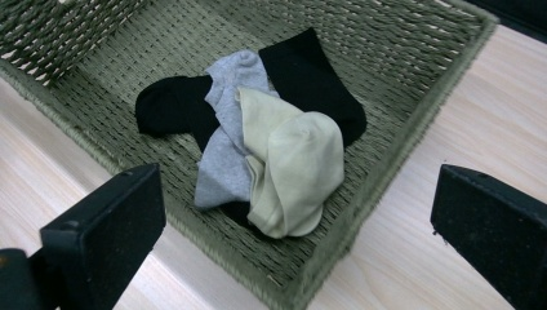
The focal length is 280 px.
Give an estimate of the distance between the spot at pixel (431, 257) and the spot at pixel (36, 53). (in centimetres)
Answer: 46.4 centimetres
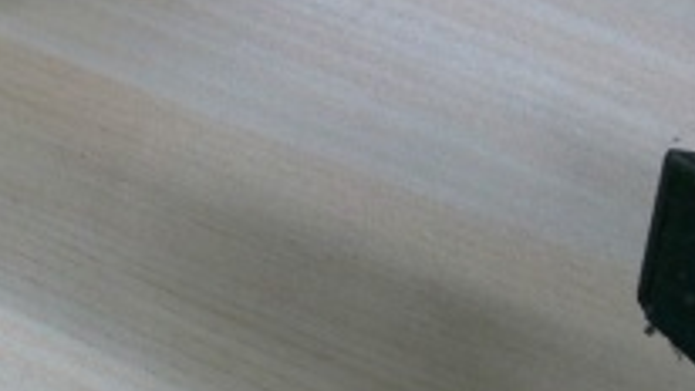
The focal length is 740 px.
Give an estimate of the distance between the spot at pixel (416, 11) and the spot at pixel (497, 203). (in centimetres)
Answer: 3.9 centimetres
